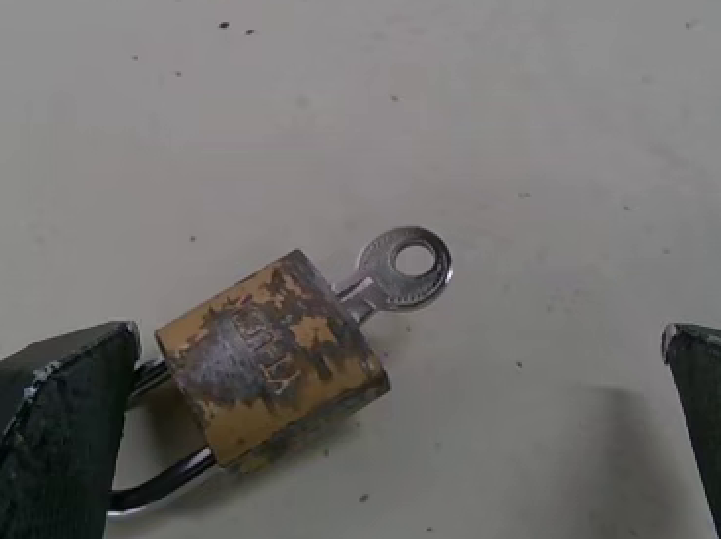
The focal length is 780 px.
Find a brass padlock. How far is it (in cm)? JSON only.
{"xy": [270, 360], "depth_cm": 9.6}
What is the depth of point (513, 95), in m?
0.13
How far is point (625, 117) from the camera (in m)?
0.13
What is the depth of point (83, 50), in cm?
14.1
